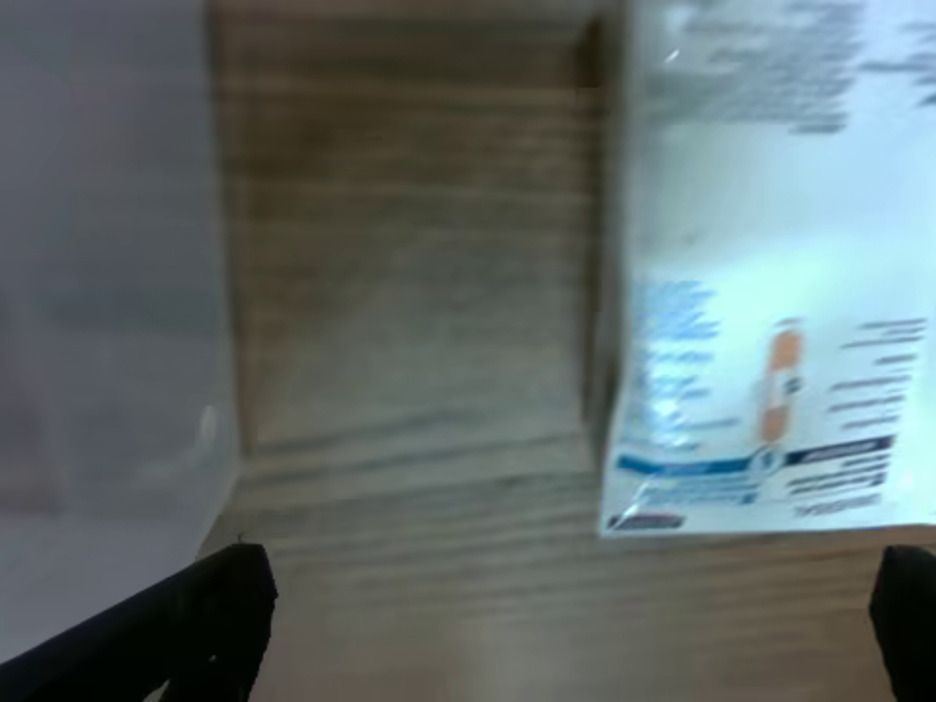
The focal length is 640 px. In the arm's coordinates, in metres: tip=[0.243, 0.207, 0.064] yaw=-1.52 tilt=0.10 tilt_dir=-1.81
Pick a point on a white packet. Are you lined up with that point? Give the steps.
White packet: at (853, 143)
Going straight down, the gripper lands at: (537, 356)
Error right in the picture ≈ 0.052 m
Error up in the picture ≈ 0.058 m
Picture right, in the arm's axes = (cos(yaw), sin(yaw)) = (cos(-1.52), sin(-1.52)) = (0.051, -0.999)
Picture up, in the arm's axes = (-sin(yaw), cos(yaw)) = (0.999, 0.051)
Move = error right * picture right + error up * picture up = 0.052 * (0.051, -0.999) + 0.058 * (0.999, 0.051) = (0.061, -0.049) m
Target = tip + move = (0.243, 0.207) + (0.061, -0.049) = (0.304, 0.158) m
Length of the move = sqrt(0.061^2 + (-0.049)^2) = 0.078 m
Lined up (within 0.02 m)? 0.078 >= 0.02, so no
